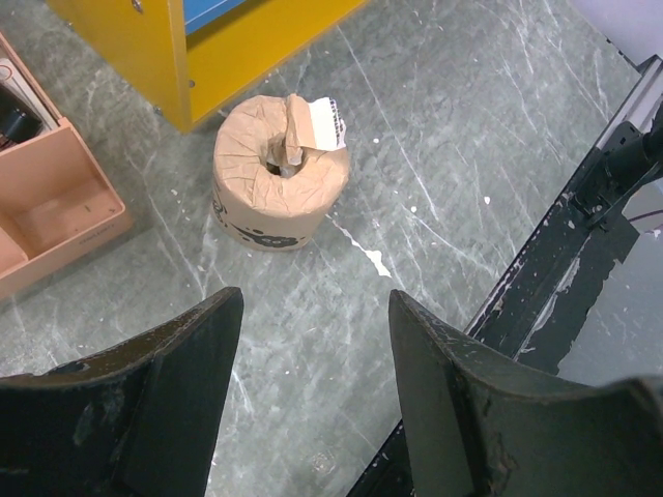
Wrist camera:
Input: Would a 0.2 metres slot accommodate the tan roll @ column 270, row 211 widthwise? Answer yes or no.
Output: Yes
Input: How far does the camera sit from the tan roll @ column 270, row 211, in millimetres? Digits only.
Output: 311
